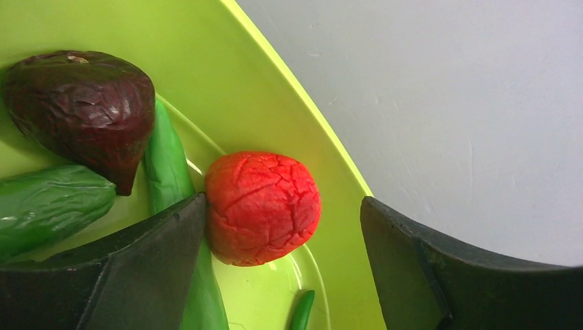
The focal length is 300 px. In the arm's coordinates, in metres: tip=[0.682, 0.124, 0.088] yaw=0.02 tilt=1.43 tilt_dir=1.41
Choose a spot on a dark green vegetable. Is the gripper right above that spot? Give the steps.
Dark green vegetable: at (55, 199)
Spot straight below the gripper: (281, 203)
Error right in the image ≈ -0.084 m
Error up in the image ≈ -0.015 m
Image right, in the arm's axes = (cos(yaw), sin(yaw)) = (cos(0.02), sin(0.02)) = (1.000, 0.020)
Image up, in the arm's axes = (-sin(yaw), cos(yaw)) = (-0.020, 1.000)
Move = error right * image right + error up * image up = -0.084 * (1.000, 0.020) + (-0.015) * (-0.020, 1.000) = (-0.084, -0.017) m
New position = tip + move = (0.682, 0.124) + (-0.084, -0.017) = (0.598, 0.107) m
Distance to move = sqrt((-0.084)^2 + (-0.017)^2) = 0.086 m
Lined up (within 0.02 m)? 0.086 >= 0.02, so no
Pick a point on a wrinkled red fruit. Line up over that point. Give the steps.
Wrinkled red fruit: at (262, 189)
Spot straight below the gripper: (281, 203)
Error right in the image ≈ -0.012 m
Error up in the image ≈ 0.004 m
Image right, in the arm's axes = (cos(yaw), sin(yaw)) = (cos(0.02), sin(0.02)) = (1.000, 0.020)
Image up, in the arm's axes = (-sin(yaw), cos(yaw)) = (-0.020, 1.000)
Move = error right * image right + error up * image up = -0.012 * (1.000, 0.020) + 0.004 * (-0.020, 1.000) = (-0.012, 0.004) m
New position = tip + move = (0.682, 0.124) + (-0.012, 0.004) = (0.670, 0.128) m
Distance to move = sqrt((-0.012)^2 + 0.004^2) = 0.013 m
Already lined up (within 0.02 m)? 0.013 < 0.02, so yes
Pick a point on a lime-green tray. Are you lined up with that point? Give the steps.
Lime-green tray: at (241, 106)
Spot straight below the gripper: (281, 203)
Error right in the image ≈ -0.022 m
Error up in the image ≈ 0.052 m
Image right, in the arm's axes = (cos(yaw), sin(yaw)) = (cos(0.02), sin(0.02)) = (1.000, 0.020)
Image up, in the arm's axes = (-sin(yaw), cos(yaw)) = (-0.020, 1.000)
Move = error right * image right + error up * image up = -0.022 * (1.000, 0.020) + 0.052 * (-0.020, 1.000) = (-0.023, 0.052) m
New position = tip + move = (0.682, 0.124) + (-0.023, 0.052) = (0.659, 0.176) m
Distance to move = sqrt((-0.023)^2 + 0.052^2) = 0.057 m
Lined up (within 0.02 m)? 0.057 >= 0.02, so no
